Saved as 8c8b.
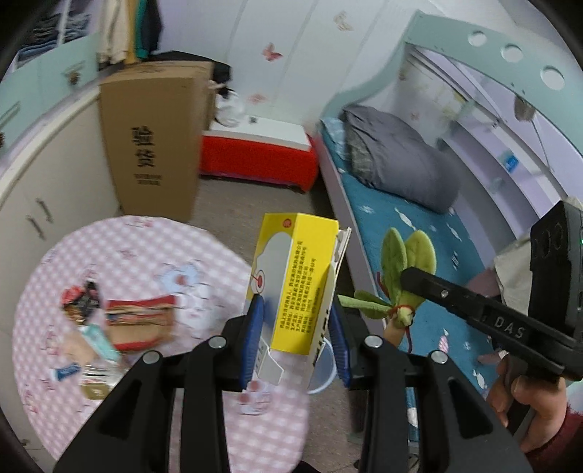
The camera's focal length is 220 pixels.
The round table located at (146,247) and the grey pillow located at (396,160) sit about 1.230m from each other.
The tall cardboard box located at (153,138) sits 0.742m from the camera.
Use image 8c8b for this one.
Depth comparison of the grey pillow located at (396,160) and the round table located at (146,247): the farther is the grey pillow.
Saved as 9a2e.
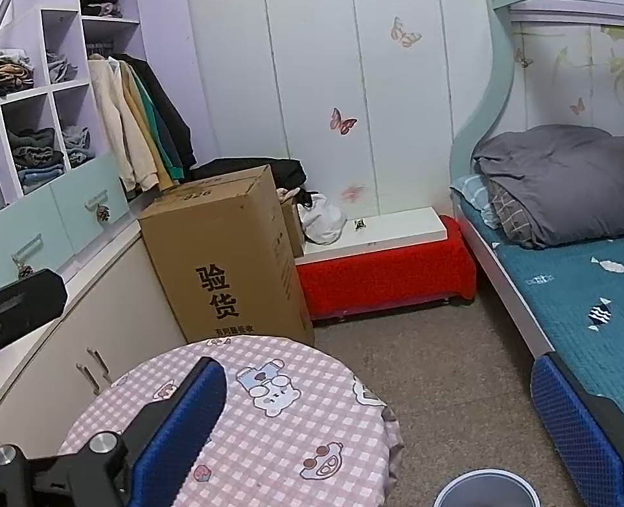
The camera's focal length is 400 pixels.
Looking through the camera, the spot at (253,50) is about 1.700m away.
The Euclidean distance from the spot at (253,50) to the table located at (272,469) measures 1.747m.
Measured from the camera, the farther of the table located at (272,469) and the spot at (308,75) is the spot at (308,75).
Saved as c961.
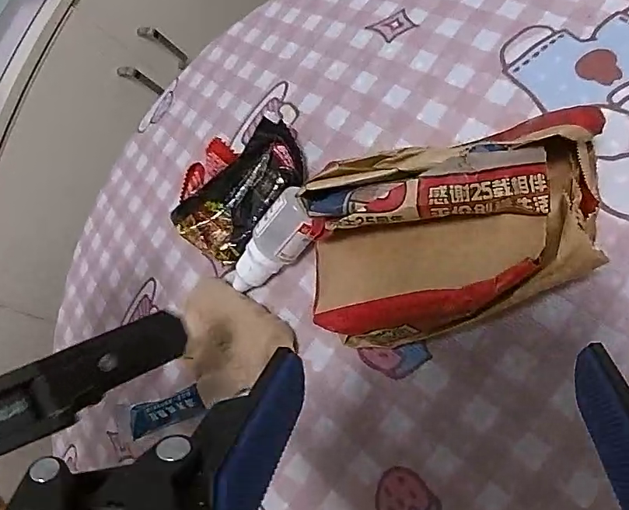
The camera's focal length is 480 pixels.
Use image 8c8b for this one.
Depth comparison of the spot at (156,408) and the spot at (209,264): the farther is the spot at (209,264).
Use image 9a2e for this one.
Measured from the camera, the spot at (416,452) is 1.175m away.
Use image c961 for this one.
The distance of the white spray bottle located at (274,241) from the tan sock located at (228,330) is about 0.047m.
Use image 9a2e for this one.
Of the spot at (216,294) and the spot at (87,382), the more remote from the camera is the spot at (216,294).
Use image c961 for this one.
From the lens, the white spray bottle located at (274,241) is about 0.218m away.
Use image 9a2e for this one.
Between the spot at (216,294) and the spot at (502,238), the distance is 1.104m.
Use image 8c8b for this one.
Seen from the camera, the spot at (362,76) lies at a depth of 1.195m.
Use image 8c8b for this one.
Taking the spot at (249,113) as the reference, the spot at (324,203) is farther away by 0.279m.
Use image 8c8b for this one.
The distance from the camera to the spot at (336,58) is 1.083m.
